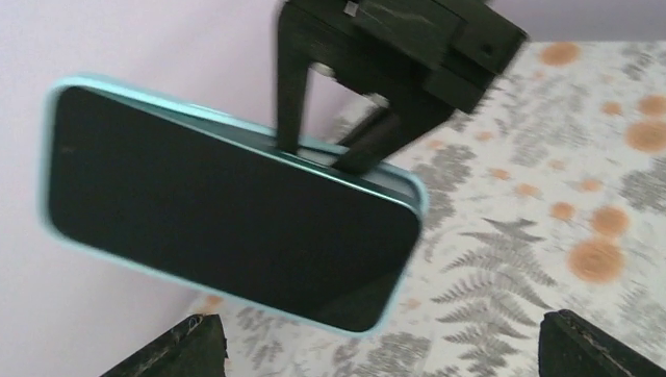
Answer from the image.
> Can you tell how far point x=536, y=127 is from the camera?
about 47.3 centimeters
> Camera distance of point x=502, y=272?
about 38.8 centimeters
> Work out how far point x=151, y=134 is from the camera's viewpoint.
about 17.2 centimeters
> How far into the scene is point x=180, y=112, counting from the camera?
about 17.3 centimeters
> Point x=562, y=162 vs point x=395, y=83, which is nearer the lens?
point x=395, y=83
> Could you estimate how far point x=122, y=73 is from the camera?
about 44.2 centimeters
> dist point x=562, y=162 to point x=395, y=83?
about 35.2 centimeters
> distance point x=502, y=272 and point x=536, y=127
about 17.9 centimeters
